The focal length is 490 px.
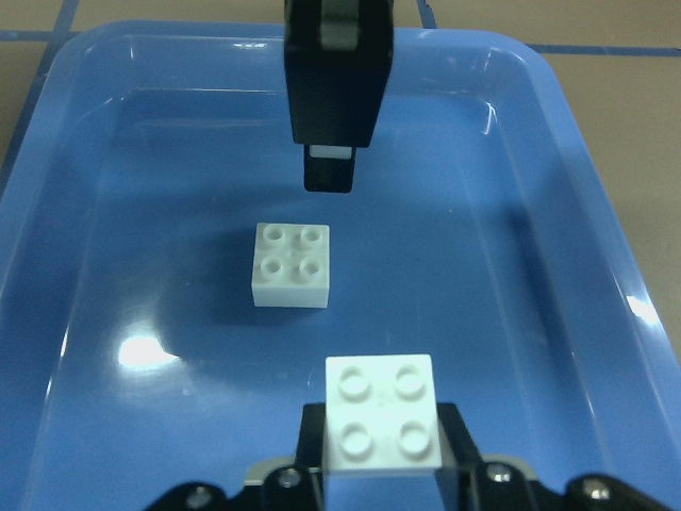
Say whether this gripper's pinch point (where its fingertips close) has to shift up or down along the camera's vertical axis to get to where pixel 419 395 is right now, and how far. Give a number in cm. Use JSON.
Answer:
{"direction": "up", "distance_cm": 1.8}

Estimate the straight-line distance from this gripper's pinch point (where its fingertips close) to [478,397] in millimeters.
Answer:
64

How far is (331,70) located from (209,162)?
15.8 centimetres

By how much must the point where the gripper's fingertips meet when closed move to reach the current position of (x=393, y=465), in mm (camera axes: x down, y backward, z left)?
(-5, 36, -1)

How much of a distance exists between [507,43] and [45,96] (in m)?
0.246

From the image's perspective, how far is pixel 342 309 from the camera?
0.221 meters

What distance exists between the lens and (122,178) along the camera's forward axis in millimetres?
250

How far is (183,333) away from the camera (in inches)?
8.27

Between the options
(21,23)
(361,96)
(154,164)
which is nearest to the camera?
(361,96)

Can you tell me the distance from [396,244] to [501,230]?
2.19 inches

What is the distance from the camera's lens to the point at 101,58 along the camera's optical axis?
10.33 inches

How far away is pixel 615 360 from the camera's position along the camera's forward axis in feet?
0.651

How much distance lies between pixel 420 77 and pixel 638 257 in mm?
155

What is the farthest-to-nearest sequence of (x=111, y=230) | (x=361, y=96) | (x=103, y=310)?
(x=111, y=230), (x=103, y=310), (x=361, y=96)

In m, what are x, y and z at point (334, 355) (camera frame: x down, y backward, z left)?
(0.042, -0.210, 0.003)

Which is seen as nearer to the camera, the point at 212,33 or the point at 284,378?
the point at 284,378

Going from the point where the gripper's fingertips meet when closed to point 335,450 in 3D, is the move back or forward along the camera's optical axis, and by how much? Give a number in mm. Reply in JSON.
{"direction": "back", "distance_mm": 30}

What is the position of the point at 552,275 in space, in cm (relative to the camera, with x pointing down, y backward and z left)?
(0.9, -23.6, -10.0)

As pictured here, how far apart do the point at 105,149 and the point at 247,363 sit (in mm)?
142

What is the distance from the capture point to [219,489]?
0.348 feet

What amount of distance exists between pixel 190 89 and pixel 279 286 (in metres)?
0.151

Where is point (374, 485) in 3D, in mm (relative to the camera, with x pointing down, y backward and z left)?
(84, -180, -11)

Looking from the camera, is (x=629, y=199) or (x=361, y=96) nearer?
(x=361, y=96)

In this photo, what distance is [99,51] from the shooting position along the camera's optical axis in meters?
0.260

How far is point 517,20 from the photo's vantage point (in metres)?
0.352

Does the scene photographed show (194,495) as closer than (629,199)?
Yes

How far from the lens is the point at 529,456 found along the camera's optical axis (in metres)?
0.195
